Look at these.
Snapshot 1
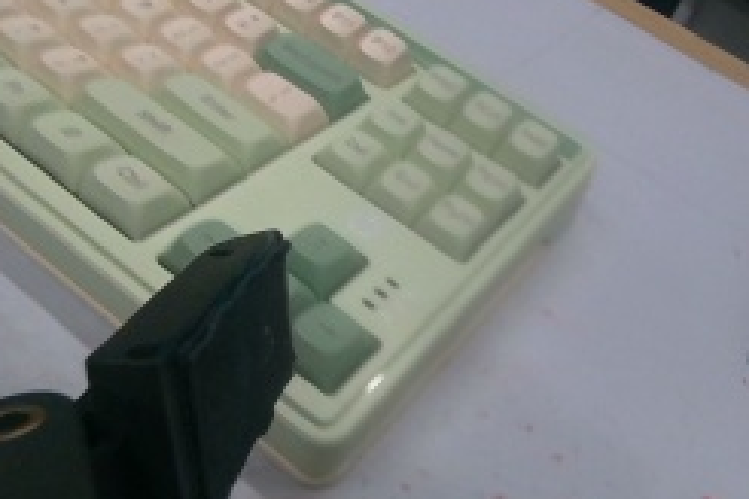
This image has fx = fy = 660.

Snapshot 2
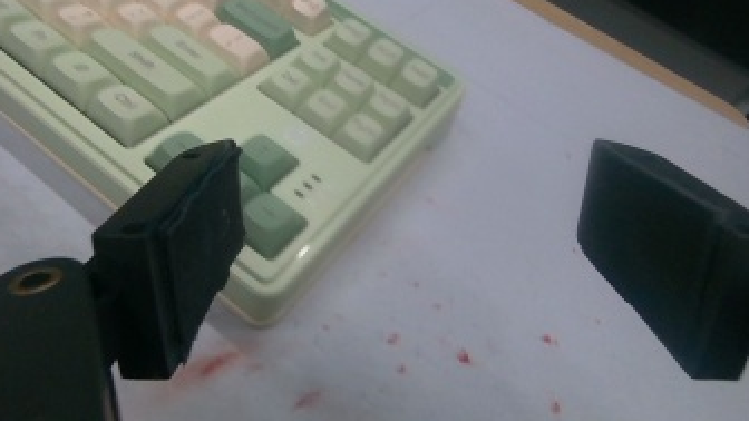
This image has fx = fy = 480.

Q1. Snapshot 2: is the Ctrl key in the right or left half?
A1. left

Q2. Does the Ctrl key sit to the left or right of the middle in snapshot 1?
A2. left

